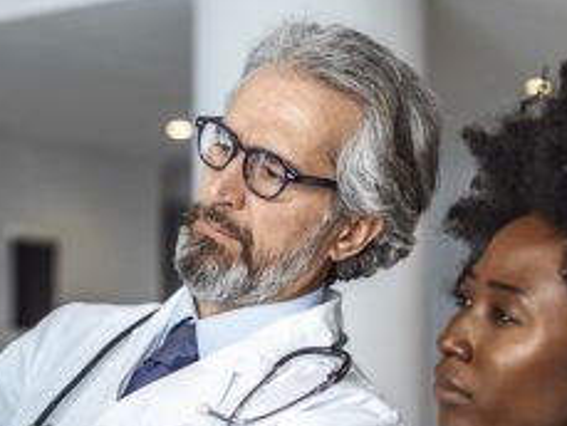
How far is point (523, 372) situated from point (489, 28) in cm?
469

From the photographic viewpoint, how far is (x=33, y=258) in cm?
862

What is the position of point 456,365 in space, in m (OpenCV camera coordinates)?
(0.15, 0.14, 1.58)

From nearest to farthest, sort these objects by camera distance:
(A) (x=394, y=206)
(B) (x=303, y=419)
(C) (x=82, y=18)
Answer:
(B) (x=303, y=419) → (A) (x=394, y=206) → (C) (x=82, y=18)

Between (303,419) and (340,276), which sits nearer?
(303,419)

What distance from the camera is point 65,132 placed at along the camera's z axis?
28.1ft

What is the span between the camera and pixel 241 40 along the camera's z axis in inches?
209

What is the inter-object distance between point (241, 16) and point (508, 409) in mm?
3851

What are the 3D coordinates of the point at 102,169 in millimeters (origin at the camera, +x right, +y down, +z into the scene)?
(-952, -230, 9208)

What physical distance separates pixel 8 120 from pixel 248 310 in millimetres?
6621

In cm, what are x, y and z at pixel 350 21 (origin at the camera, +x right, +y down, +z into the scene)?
(19, -56, 521)

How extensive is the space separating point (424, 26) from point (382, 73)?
3845mm

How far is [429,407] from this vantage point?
641 centimetres

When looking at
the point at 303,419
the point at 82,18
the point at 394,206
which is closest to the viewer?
the point at 303,419

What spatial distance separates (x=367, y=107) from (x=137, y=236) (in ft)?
25.2

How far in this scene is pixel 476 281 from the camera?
163 centimetres

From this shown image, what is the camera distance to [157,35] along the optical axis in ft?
20.8

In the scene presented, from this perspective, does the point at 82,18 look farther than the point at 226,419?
Yes

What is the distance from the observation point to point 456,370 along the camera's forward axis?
1576mm

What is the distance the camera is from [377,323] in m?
5.26

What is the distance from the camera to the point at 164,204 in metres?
10.5

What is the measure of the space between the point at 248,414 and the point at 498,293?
25 cm

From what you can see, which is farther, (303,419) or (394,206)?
(394,206)
